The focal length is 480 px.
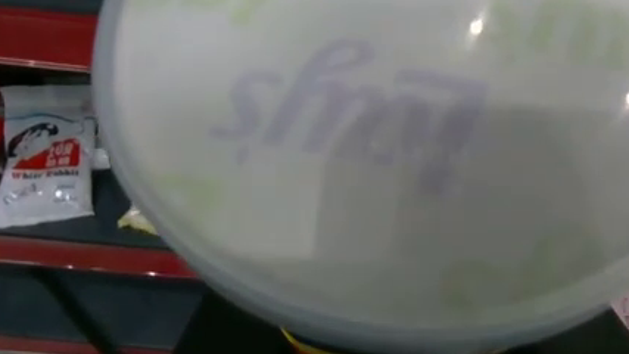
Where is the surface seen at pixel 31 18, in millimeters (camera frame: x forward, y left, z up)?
(340, 193, 109)

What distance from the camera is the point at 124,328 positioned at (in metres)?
1.04

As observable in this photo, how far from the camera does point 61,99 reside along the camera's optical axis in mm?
760

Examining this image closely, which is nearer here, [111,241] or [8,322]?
[111,241]

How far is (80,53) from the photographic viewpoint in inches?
13.86

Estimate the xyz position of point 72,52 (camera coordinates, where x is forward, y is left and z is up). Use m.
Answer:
(0.352, 0.171, 0.089)

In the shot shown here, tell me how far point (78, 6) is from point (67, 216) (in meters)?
0.45

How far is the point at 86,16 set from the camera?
0.34m

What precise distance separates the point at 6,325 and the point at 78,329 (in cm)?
15.1

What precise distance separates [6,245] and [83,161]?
0.16m

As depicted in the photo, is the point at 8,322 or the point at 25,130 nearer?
the point at 25,130

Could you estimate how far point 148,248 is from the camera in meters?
0.70

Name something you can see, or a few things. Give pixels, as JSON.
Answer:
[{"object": "can", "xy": [420, 124]}]

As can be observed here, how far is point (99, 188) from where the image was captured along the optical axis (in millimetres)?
744

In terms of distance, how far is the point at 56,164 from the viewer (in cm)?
72.0

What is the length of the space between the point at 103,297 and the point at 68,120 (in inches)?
18.53

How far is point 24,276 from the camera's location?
1.08 meters
